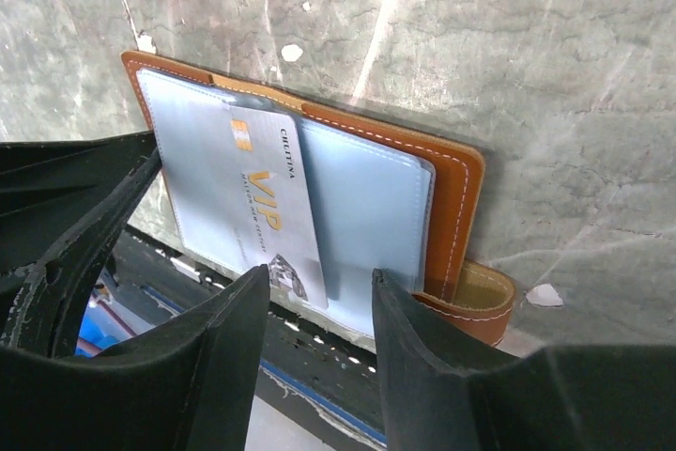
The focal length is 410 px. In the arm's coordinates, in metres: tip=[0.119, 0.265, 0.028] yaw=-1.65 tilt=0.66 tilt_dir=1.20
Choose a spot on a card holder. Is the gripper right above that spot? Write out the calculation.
Card holder: pixel (469, 291)
Where the gripper would land: (335, 259)
Gap right in the picture ≈ 0.048 m
Gap up in the picture ≈ 0.009 m, ignoring height (the point only appears below the landing spot because of the viewpoint)
Picture right, in the arm's axes = (cos(yaw), sin(yaw)) = (cos(-1.65), sin(-1.65)) = (-0.079, -0.997)
Picture up, in the arm's axes = (-sin(yaw), cos(yaw)) = (0.997, -0.079)
Move = gap right × picture right + gap up × picture up = 0.048 × (-0.079, -0.997) + 0.009 × (0.997, -0.079) = (0.005, -0.049) m
Target = tip + move = (0.119, 0.265) + (0.005, -0.049) = (0.124, 0.216) m
Length of the move = √(0.005² + (-0.049)²) = 0.049 m
Lined up (within 0.02 m)? 0.049 ≥ 0.02, so no
